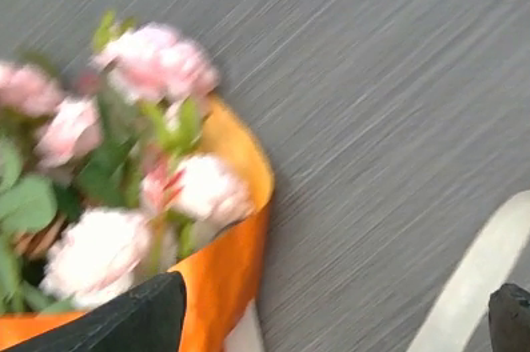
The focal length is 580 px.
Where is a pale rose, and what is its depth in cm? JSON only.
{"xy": [68, 136], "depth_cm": 33.9}
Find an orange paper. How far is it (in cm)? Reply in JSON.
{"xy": [222, 270], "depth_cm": 28.7}
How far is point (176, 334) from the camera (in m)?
0.148
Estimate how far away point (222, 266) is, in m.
0.287
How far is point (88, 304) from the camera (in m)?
0.296
